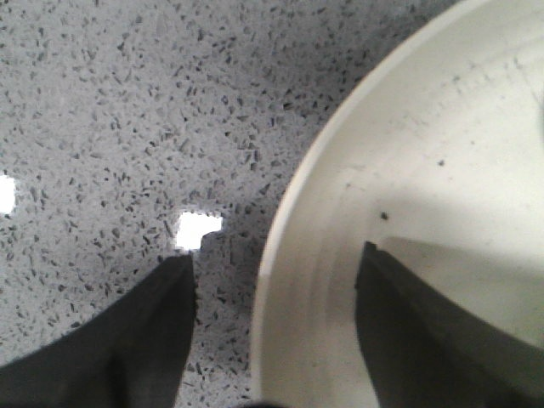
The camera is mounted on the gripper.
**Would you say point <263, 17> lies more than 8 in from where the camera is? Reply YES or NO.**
NO.

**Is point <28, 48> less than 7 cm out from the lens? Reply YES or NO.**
NO.

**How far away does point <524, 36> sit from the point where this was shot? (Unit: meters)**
~0.105 m.

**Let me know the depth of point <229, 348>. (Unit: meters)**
~0.136 m.

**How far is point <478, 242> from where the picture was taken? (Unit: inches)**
~4.9 in.

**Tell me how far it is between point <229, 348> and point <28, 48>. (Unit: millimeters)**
~120 mm.

